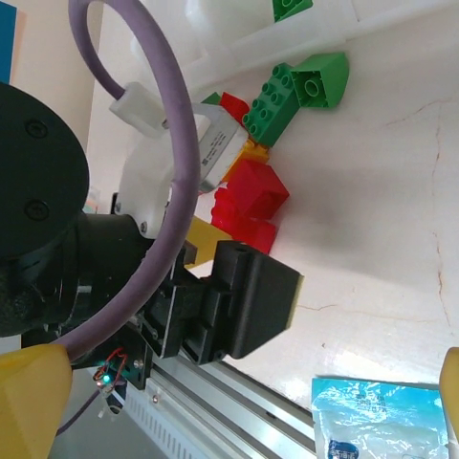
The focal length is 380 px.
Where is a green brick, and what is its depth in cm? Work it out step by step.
Location: (274, 107)
Opposite edges: (255, 139), (292, 78)
Apparent size = sqrt((292 - 255)^2 + (139 - 78)^2) = 71 px
Real size: about 5.9 cm
Depth = focal length * real size / apparent size = 380 * 5.9 / 71 = 31.6 cm
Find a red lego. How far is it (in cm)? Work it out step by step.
Location: (257, 191)
Opposite edges: (238, 164), (273, 216)
Apparent size = sqrt((273 - 238)^2 + (216 - 164)^2) = 63 px
Real size: about 5.3 cm
Depth = focal length * real size / apparent size = 380 * 5.3 / 63 = 32.0 cm
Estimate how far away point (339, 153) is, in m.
0.284
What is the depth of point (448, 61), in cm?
22.8
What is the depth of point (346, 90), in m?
0.283
